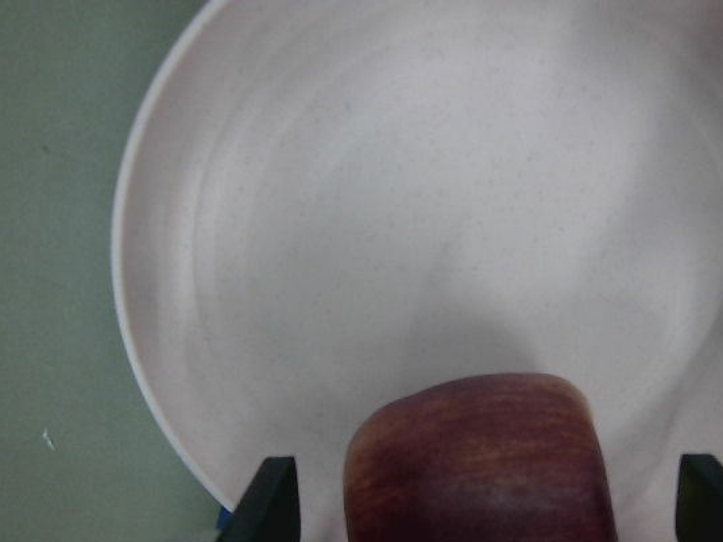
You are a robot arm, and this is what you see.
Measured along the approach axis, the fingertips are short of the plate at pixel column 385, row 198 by 31 mm.
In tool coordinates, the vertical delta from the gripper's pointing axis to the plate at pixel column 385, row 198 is 68 mm up.
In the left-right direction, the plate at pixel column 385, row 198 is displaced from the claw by 28 mm left.
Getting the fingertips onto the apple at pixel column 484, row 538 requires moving 1 mm left, 0 mm down and 29 mm back.
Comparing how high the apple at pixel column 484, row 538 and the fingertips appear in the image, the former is lower.
